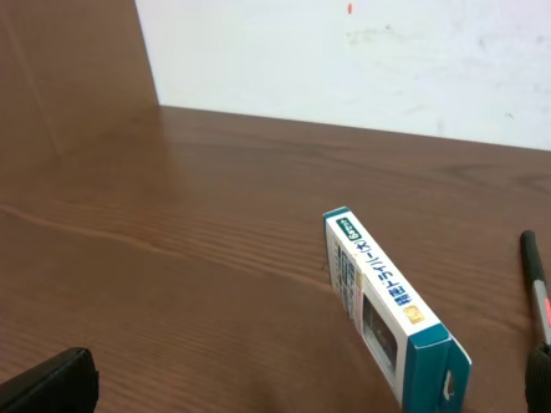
The fingertips would come level with the box at (421, 356) after a forward move of 8.6 cm.
The off-center distance of the box at (421, 356) from the gripper centerline is 5.0 cm to the right.
